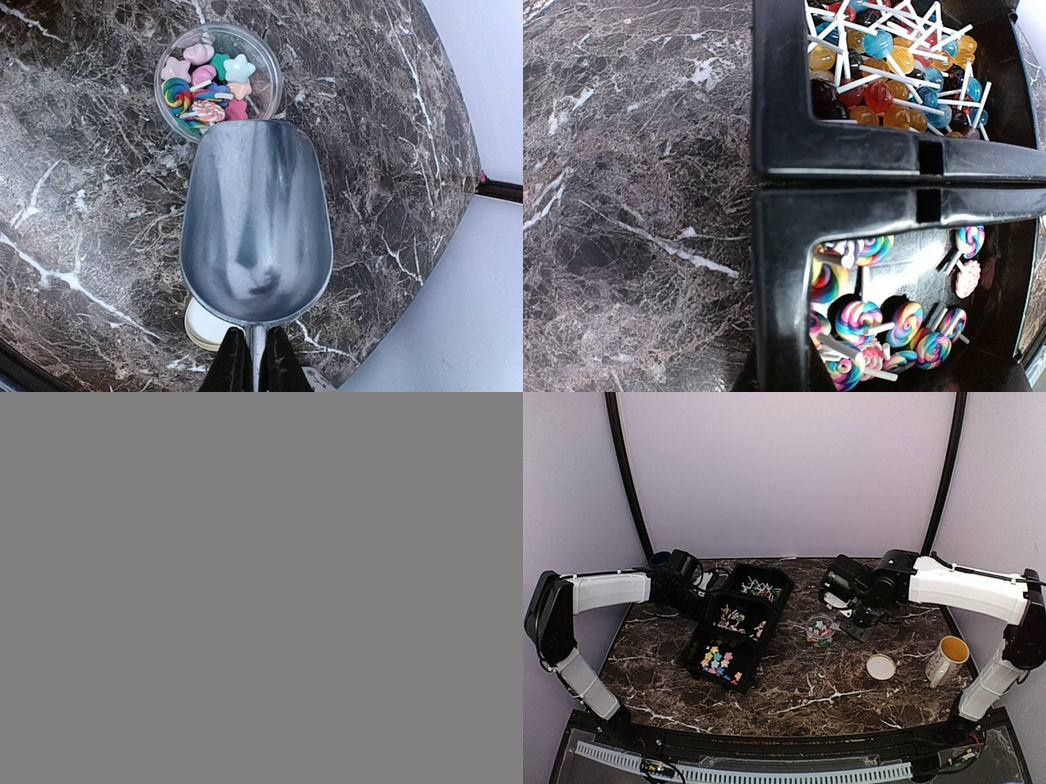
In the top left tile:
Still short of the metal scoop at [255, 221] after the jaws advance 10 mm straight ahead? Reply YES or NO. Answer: YES.
